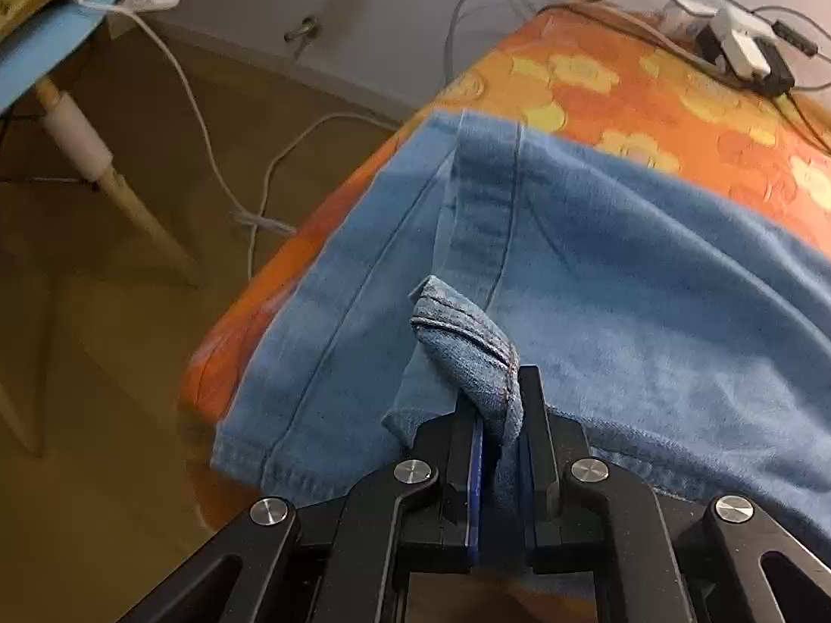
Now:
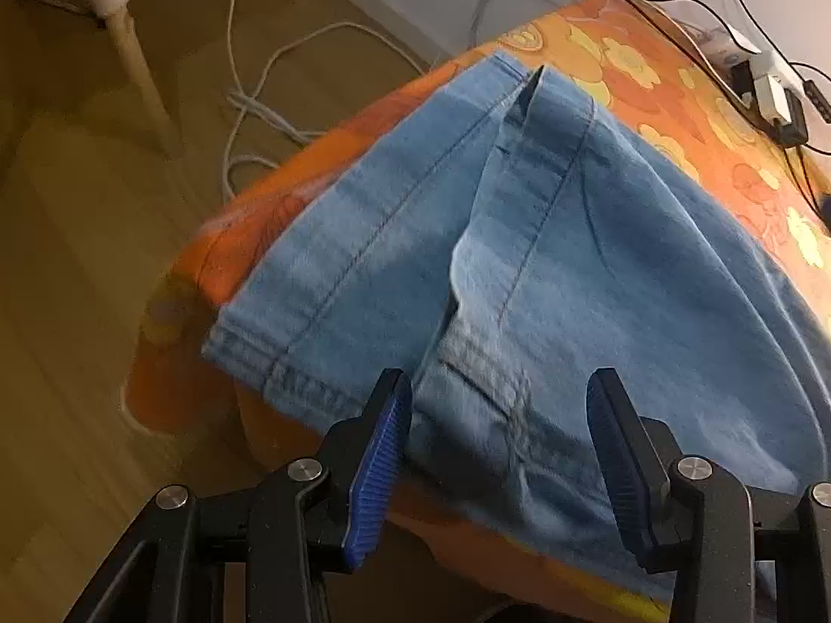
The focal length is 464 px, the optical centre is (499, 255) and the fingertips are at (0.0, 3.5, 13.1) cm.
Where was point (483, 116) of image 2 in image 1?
[428, 181]
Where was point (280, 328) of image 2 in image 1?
[266, 432]
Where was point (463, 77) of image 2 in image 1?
[402, 150]
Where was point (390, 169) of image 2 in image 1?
[343, 262]
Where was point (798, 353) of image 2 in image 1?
[819, 308]
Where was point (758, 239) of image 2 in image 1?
[757, 203]
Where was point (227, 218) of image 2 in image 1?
[211, 346]
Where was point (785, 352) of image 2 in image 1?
[802, 310]
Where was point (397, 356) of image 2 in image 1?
[368, 435]
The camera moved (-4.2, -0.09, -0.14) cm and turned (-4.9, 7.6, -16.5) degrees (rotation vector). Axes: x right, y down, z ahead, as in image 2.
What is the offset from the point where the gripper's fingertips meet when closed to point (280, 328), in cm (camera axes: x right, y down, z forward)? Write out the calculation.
Same point in image 1: (266, 432)
Lens distortion: too large to triangulate
Depth by eye ~ 12.9 cm
Right of the camera ~ -6.7 cm
Down from the camera ~ 2.2 cm
Offset = (right, down, depth) - fingertips = (-6.7, 2.2, 12.9) - (0.0, 3.5, 13.1) = (-6.7, -1.3, -0.2) cm
Between the fingers? no
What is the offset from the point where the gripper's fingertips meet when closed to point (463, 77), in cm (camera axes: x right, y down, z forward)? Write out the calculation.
Same point in image 1: (402, 150)
Lens distortion: small
Without the rotation = (402, 150) rotated by (4.9, -7.6, 16.5) degrees = (375, 70)
Parallax in x = 375 - 463 = -88 px
Pixels from centre = 375 - 499 = -124 px
Depth = (focal length * move right - pixels from centre * move ahead) / parallax = (464 * (-4.2) - (-124) * (-0.14)) / (-88) = (-1948.8 - 17.36) / (-88) = -1966.16 / (-88) = 22.3 cm
Right of the camera ~ -1.9 cm
Down from the camera ~ -9.1 cm
Offset = (right, down, depth) - fingertips = (-1.9, -9.1, 22.3) - (0.0, 3.5, 13.1) = (-1.9, -12.6, 9.2) cm
Between the fingers? no
